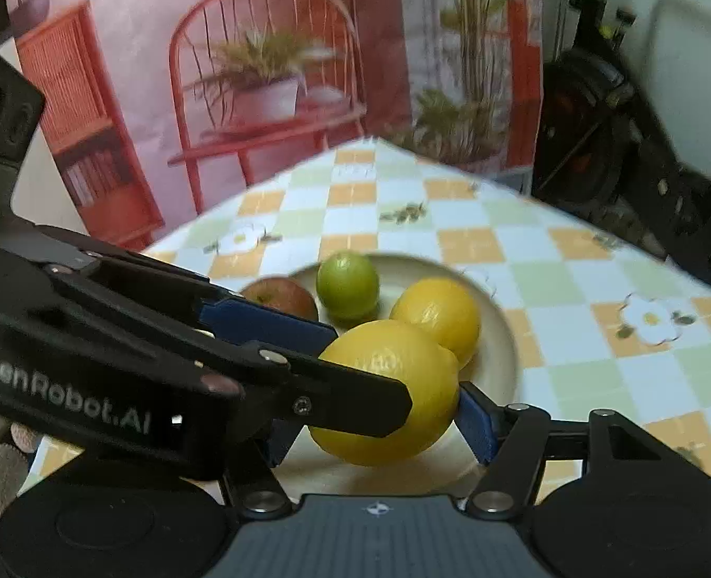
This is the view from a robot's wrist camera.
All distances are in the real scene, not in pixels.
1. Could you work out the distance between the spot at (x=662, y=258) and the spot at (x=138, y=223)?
1405 mm
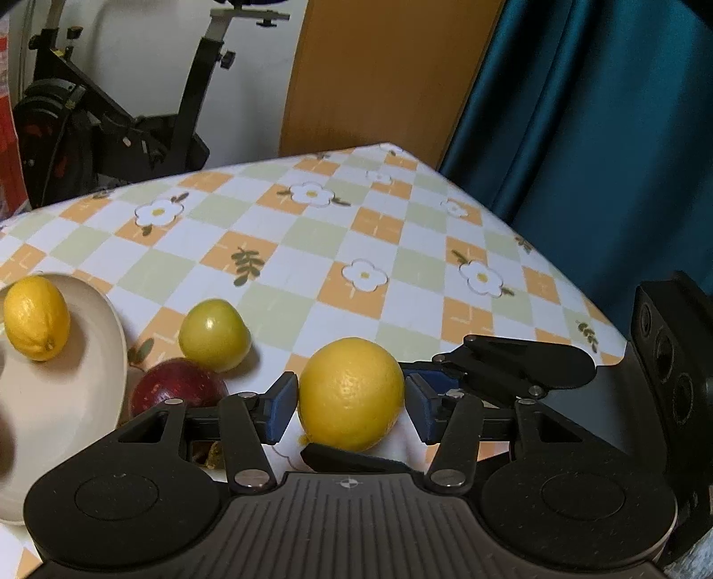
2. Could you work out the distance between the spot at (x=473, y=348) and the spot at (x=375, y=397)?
86 mm
